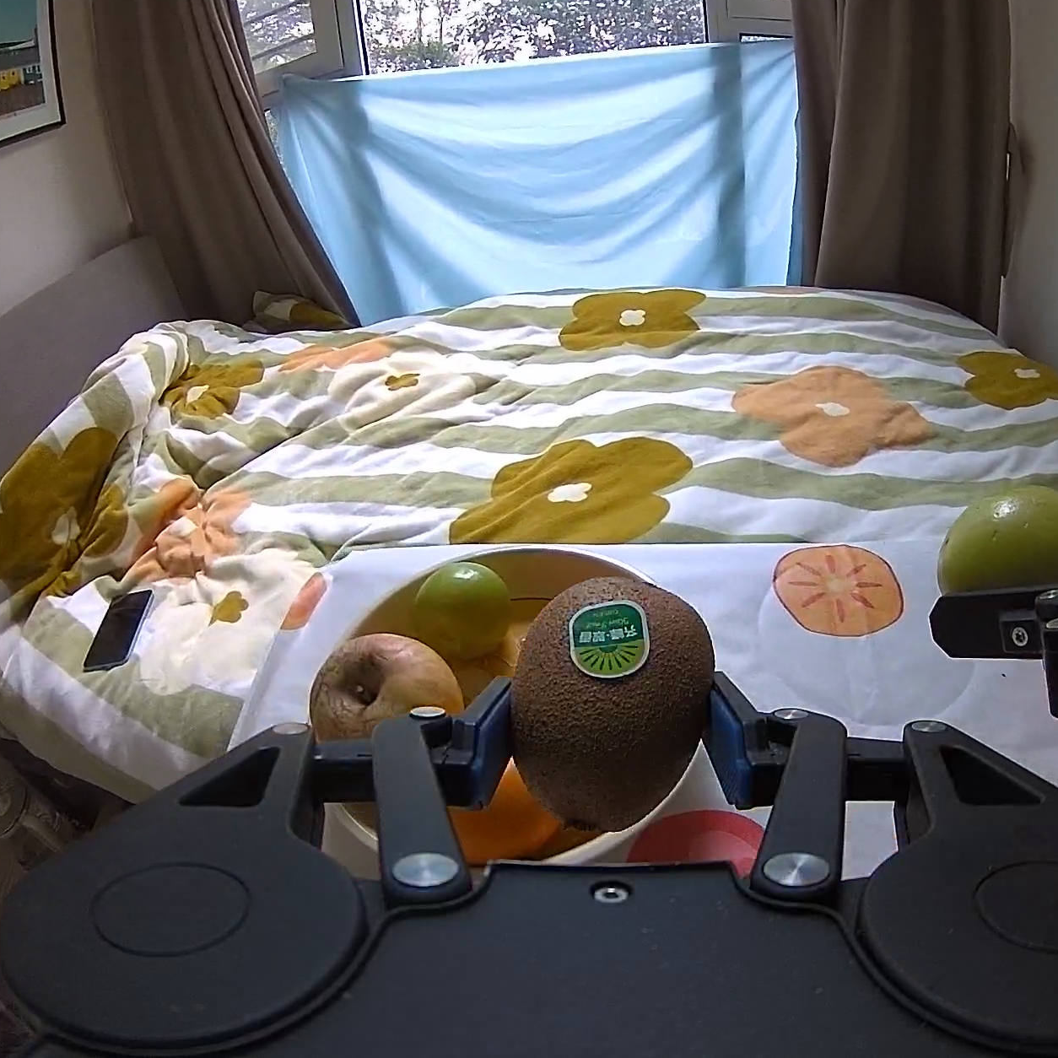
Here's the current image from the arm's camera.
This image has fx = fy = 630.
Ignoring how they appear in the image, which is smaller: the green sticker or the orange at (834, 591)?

the green sticker

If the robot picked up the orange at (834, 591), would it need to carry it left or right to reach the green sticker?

left

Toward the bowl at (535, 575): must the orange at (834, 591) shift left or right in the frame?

left

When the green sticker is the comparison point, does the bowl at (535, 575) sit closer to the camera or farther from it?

farther

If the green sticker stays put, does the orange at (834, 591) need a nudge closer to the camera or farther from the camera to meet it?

closer

